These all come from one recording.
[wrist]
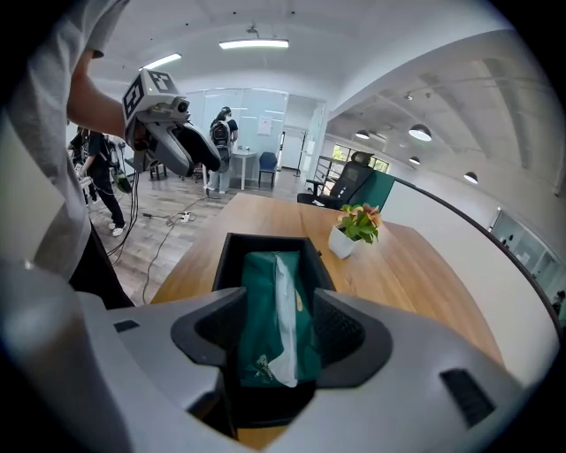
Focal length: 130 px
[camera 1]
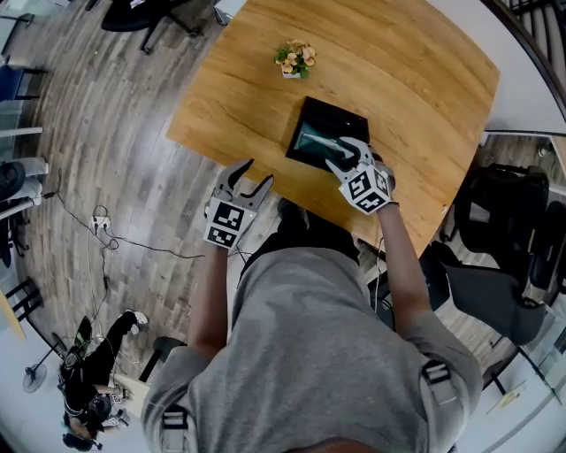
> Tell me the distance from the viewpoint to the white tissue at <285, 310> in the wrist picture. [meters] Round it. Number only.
0.11
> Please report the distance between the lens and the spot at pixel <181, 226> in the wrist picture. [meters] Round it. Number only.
1.44
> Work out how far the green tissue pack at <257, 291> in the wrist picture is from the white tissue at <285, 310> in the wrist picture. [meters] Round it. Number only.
0.04
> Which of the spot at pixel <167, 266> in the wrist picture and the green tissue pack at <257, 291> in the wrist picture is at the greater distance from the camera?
spot at pixel <167, 266> in the wrist picture
